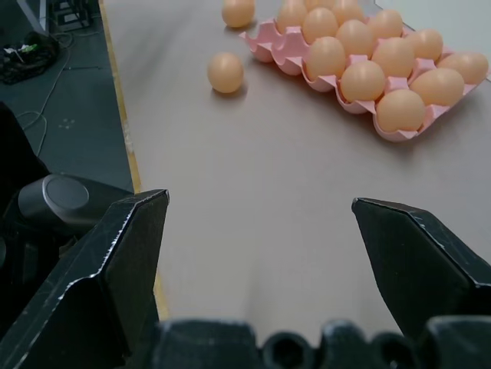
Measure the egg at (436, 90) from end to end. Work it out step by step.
Physical size ≈ 3.2 cm
Edge pixels: (436, 68), (436, 104)
Size in pixels = 104 − 68 = 36 px
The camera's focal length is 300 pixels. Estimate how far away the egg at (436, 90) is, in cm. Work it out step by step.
Distance from the camera = focal length × physical size ÷ size in pixels = 300 × 3.2 ÷ 36 = 26.7 cm
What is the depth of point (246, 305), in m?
0.197
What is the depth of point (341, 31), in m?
0.313
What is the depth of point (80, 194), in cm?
43.9
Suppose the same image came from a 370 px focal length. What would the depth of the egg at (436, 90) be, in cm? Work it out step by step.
Distance from the camera = focal length × physical size ÷ size in pixels = 370 × 3.2 ÷ 36 = 32.9 cm
